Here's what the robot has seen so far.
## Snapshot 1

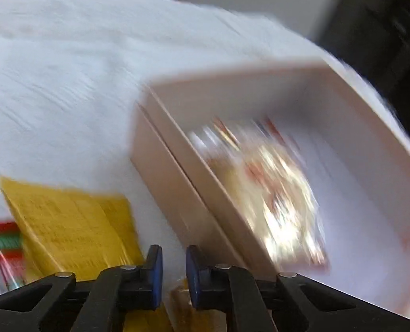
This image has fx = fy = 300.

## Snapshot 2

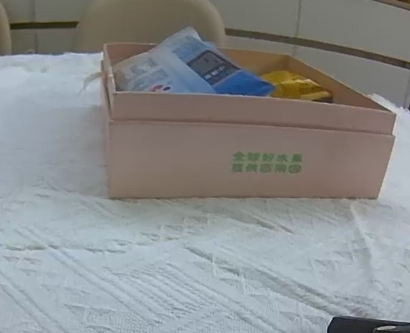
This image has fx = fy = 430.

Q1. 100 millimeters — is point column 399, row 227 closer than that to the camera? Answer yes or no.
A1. No

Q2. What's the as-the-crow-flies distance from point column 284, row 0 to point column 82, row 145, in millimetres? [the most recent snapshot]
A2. Just about 1139 millimeters.

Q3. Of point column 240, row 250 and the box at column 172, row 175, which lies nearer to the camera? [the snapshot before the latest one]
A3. Point column 240, row 250 is closest.

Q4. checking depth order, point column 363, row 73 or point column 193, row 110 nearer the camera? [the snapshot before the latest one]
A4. Point column 193, row 110 is closer to the camera.

